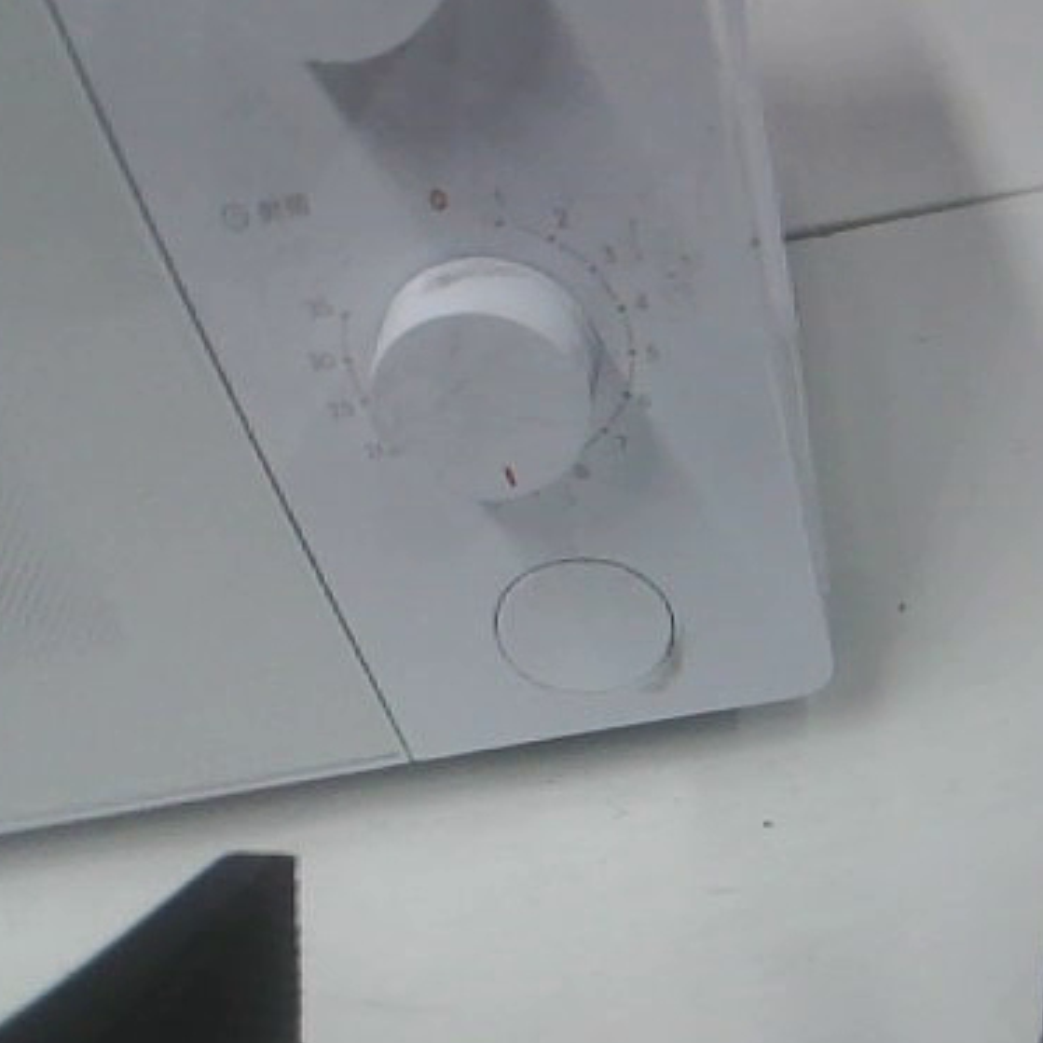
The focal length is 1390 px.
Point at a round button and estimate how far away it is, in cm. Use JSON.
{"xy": [583, 624], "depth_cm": 27.7}
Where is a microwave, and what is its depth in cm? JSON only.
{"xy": [292, 353], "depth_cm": 24.0}
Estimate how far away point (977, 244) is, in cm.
46.7
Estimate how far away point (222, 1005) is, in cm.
10.0
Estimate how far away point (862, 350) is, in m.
0.43
